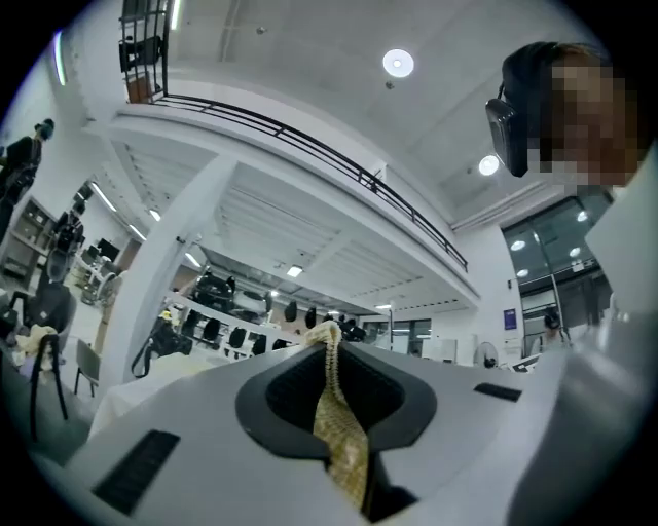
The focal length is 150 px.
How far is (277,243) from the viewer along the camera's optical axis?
9.283 ft

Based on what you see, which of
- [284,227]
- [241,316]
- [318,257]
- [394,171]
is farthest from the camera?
[394,171]

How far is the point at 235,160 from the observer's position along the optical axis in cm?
113.3

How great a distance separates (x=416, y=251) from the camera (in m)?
1.969

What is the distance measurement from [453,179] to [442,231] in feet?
5.473

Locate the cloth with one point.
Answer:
[343, 441]

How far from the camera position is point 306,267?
10.283 ft

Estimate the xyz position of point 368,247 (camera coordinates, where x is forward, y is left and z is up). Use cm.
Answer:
(238.5, -63.4, 28.5)

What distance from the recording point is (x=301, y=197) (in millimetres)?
1447

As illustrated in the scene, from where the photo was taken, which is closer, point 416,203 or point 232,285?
point 232,285

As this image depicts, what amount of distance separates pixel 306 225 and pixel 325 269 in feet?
4.418

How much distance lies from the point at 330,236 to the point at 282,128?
1810mm

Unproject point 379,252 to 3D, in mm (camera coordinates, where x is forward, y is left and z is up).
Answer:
(2435, -835, 210)

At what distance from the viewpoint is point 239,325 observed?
912mm

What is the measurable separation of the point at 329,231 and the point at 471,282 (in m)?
3.122

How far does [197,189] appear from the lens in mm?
917

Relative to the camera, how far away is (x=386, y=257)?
252.3 cm

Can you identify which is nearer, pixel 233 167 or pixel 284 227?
pixel 233 167
